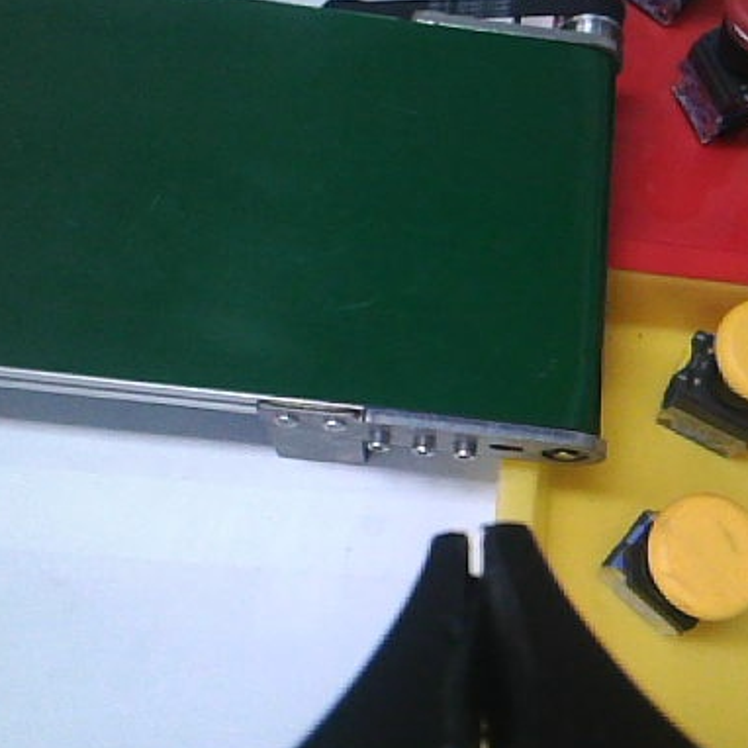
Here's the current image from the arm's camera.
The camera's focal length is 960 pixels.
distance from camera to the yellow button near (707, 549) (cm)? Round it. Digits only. 30
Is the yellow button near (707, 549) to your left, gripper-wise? No
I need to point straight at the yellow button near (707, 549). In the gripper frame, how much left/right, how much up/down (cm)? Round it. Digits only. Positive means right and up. 7, -9
